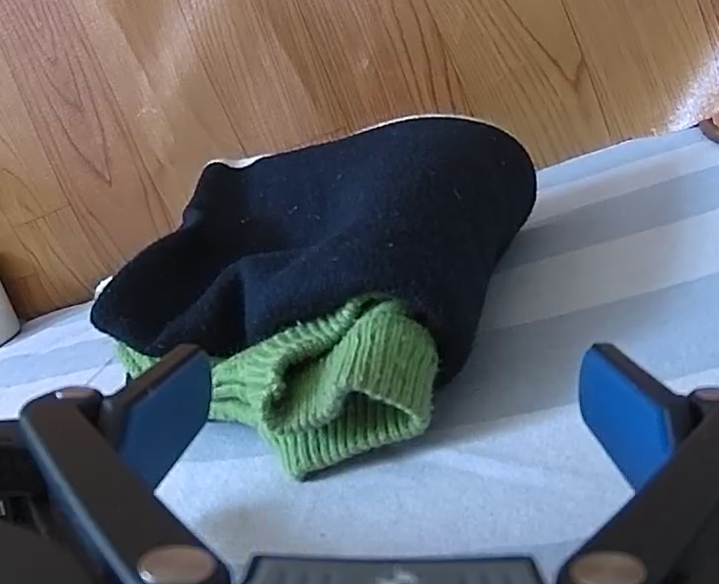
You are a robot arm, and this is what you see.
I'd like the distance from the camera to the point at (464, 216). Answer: 28.2 cm.
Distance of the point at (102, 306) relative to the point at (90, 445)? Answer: 23.3 cm.
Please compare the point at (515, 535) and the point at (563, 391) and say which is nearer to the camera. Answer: The point at (515, 535).
